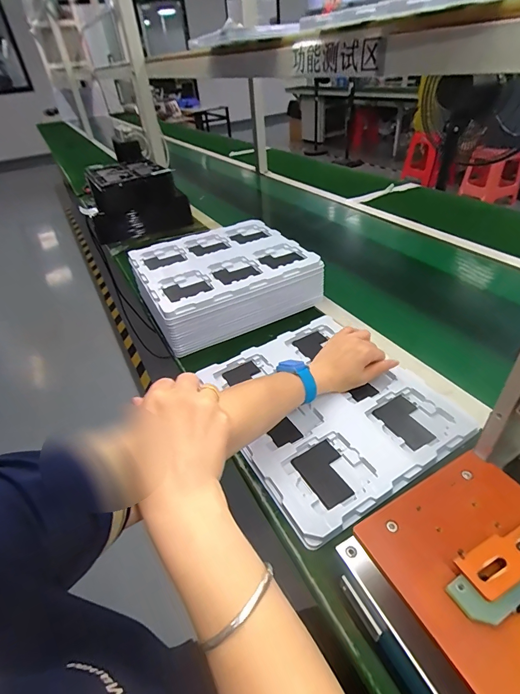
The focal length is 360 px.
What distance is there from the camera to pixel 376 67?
0.466 metres

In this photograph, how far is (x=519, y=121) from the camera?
1100 millimetres

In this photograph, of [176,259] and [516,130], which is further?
[516,130]

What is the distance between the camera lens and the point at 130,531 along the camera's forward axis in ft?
1.861

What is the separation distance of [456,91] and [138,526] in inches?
54.75

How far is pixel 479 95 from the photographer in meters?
1.096

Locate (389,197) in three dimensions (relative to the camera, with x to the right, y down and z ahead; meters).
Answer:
(0.451, -0.521, 1.266)

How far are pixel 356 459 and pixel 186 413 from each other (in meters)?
0.274

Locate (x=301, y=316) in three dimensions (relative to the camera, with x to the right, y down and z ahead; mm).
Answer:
(84, -63, 733)

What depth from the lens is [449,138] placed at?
46.53 inches

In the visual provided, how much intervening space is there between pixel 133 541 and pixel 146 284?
0.442 m

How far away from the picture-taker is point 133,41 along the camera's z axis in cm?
113.7

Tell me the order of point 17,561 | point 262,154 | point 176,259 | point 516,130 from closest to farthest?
point 17,561 < point 176,259 < point 516,130 < point 262,154

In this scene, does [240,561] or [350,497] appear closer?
[240,561]

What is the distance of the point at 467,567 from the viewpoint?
24.9 centimetres

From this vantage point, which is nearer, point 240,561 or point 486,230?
point 240,561

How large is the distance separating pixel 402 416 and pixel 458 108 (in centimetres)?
111.4

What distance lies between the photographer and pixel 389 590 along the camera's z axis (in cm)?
30.1

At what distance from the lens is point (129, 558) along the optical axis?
0.562m

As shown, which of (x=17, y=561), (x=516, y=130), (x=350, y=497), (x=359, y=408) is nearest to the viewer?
(x=17, y=561)

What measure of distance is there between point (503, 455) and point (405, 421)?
17.6 cm

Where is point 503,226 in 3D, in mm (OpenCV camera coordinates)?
(736, -363, 1094)

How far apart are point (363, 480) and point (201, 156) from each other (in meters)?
2.166
